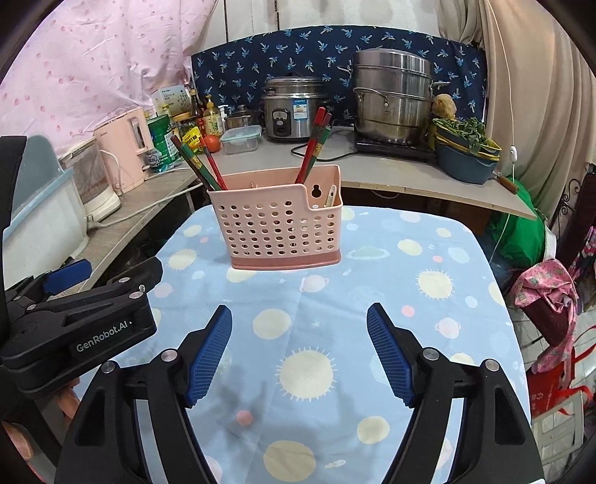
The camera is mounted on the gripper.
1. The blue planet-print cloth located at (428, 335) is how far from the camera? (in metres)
~0.258 m
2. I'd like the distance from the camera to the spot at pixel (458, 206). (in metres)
~0.603 m
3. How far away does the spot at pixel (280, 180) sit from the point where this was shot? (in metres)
~0.345 m
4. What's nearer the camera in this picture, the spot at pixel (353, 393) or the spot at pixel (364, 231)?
the spot at pixel (353, 393)
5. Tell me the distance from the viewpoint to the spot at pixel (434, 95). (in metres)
~0.698 m
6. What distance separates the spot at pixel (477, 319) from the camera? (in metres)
~0.259 m
